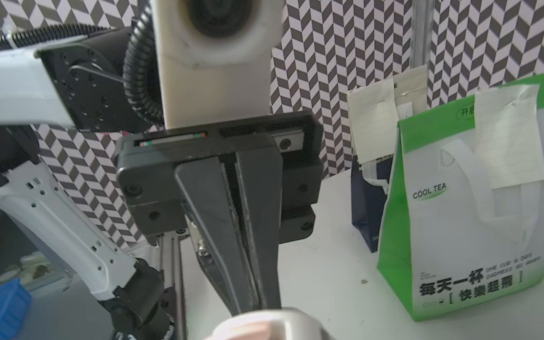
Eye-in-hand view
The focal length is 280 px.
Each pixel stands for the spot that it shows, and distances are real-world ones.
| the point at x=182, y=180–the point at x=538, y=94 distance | 0.400 m. |
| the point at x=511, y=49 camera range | 0.574 m. |
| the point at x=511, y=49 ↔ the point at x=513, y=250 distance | 0.366 m. |
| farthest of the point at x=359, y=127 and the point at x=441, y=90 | The point at x=441, y=90. |
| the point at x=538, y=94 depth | 0.347 m. |
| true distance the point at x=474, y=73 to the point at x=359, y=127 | 0.359 m. |
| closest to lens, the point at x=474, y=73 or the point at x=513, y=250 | The point at x=513, y=250. |
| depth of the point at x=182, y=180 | 0.113 m. |
